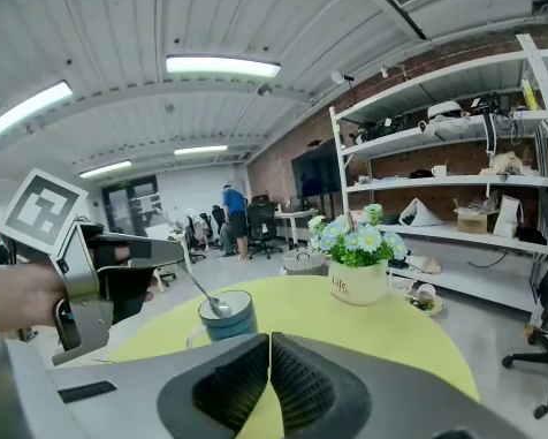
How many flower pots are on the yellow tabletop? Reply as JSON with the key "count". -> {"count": 1}
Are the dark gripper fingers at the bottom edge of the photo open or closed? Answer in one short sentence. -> The gripper's fingers look closed, with their tips together.
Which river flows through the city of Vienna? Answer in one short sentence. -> The Danube flows through Vienna.
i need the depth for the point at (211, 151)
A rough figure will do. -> About 5.1 meters.
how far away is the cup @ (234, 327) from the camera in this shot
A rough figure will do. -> Roughly 0.2 meters.
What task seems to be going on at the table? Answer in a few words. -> Stirring a mug with a spoon
